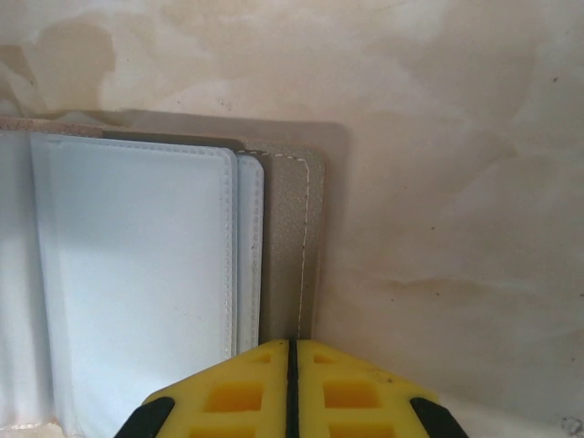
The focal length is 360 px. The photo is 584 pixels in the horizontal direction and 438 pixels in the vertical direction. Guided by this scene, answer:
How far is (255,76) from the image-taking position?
0.084m

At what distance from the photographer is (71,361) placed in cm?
10.9

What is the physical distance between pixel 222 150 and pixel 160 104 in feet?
0.078

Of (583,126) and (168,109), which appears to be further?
(168,109)

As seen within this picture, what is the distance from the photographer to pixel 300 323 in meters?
0.092

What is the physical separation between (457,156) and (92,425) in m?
0.133

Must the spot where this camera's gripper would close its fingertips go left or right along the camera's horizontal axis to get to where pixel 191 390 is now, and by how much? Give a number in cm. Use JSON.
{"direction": "left", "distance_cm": 2.0}

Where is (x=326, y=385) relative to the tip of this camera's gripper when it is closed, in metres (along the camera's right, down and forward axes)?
(0.006, -0.003, -0.023)

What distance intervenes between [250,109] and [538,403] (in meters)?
0.096

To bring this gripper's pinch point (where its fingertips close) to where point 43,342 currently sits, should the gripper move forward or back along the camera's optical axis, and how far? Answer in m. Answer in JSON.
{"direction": "forward", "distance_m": 0.018}

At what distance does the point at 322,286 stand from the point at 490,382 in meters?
0.045

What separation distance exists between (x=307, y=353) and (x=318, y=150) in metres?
0.046

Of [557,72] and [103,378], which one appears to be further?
[103,378]

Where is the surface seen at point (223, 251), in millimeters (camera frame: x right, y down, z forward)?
(-17, 7, 87)

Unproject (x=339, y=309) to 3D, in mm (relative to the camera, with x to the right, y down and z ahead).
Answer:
(12, 22, 90)

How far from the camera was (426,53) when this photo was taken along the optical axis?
7.3 cm

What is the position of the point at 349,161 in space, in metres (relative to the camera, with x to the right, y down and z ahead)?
(0.013, -0.014, 0.082)

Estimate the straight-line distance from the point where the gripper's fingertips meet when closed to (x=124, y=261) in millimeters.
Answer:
52

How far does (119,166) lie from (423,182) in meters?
0.075

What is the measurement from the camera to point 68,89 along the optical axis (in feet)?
0.322

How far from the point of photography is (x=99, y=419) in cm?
11.2

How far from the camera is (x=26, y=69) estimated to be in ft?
0.330

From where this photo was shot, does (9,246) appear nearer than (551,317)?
No

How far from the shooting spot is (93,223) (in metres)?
0.097

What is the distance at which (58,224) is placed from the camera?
0.100 m
